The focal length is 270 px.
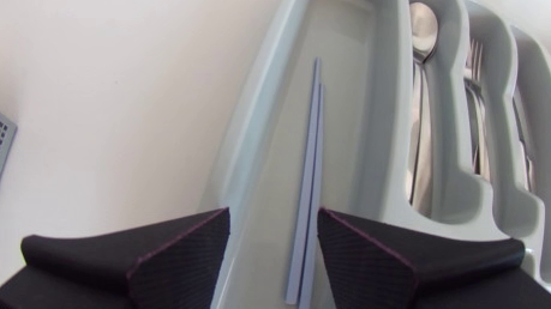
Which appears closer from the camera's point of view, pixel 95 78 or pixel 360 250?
pixel 360 250

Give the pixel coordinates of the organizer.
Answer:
[264, 121]

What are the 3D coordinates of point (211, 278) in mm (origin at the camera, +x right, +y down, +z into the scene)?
(-26, 52, 103)

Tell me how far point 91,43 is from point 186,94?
0.141 metres

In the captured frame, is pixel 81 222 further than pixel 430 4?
No

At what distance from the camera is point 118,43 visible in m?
0.217

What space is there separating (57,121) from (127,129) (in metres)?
0.083

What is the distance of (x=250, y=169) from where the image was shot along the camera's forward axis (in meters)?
0.160

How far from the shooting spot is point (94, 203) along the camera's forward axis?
161 millimetres

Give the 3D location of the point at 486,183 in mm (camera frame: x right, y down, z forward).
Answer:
(127, 19, 128)

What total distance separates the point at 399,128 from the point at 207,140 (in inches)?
4.80

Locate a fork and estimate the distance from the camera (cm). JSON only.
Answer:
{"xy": [478, 61], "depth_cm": 21.4}

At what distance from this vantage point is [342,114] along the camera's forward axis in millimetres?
192

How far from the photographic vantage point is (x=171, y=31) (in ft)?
0.729

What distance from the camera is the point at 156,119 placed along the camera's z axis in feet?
0.614

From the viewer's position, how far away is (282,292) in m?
0.146

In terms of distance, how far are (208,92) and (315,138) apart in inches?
3.39

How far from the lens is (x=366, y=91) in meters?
0.198

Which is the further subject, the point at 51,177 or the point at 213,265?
the point at 51,177

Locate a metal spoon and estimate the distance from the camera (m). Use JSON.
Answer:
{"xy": [423, 31], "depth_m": 0.206}
